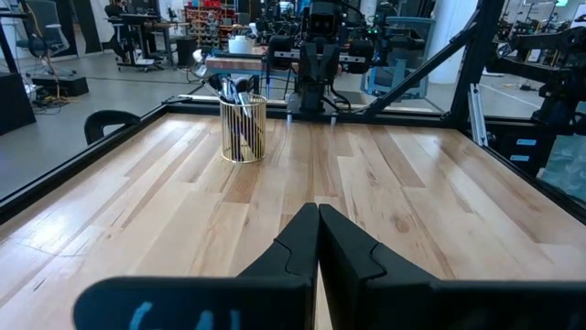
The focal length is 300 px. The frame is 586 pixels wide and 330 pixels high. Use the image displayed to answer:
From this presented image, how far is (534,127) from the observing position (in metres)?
0.72

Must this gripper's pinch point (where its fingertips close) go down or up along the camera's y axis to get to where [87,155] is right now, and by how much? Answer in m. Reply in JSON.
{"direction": "up", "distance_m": 0.039}

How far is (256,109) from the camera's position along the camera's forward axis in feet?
1.63

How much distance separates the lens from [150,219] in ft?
1.19

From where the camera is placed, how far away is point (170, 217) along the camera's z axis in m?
0.37

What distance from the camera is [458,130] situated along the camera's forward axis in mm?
731

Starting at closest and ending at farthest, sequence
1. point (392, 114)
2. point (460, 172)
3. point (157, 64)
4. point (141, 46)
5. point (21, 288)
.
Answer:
point (21, 288), point (460, 172), point (392, 114), point (141, 46), point (157, 64)

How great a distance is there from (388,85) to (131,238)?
9.258 ft

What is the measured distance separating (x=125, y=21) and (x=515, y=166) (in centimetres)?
502.0

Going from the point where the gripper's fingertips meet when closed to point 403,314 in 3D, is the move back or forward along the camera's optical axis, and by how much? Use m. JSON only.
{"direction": "back", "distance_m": 0.065}

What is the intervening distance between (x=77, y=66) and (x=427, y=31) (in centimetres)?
502.8

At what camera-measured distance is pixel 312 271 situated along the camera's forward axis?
0.06m

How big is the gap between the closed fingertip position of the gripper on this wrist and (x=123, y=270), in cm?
26.7

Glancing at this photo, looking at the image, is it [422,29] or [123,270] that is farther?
[422,29]

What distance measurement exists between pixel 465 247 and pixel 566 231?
156 mm

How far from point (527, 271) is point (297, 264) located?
36.3 centimetres

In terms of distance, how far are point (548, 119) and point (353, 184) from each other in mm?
614

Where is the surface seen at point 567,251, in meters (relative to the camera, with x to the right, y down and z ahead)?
(0.319, 0.099, 0.344)

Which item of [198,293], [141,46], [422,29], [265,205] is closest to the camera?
[198,293]

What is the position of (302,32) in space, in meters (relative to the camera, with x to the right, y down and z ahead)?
(0.014, -0.254, 0.557)

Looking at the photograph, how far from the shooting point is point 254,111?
494mm

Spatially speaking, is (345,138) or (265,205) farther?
(345,138)

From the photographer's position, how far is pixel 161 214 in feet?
1.23

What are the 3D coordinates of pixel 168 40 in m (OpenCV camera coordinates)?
(-1.928, -1.933, 4.502)

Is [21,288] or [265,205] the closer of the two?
[21,288]

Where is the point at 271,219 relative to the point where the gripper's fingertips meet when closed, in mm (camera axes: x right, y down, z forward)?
(-40, 47, 267)

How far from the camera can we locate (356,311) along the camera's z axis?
0.06 meters
